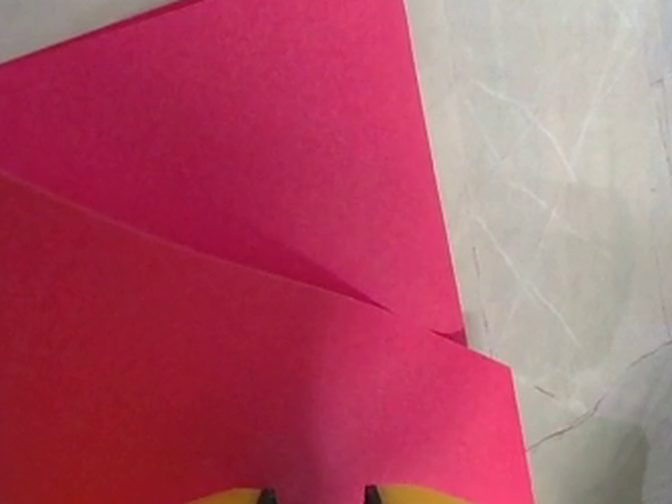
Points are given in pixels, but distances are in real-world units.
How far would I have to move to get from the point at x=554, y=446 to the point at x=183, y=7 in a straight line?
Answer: 10.1 cm.
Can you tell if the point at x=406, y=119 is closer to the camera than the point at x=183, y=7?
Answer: No.
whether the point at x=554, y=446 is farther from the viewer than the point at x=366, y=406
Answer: Yes.
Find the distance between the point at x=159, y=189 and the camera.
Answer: 7.5 cm.
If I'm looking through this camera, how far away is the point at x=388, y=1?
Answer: 8.8 cm.
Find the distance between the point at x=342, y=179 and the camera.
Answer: 9.0 cm.
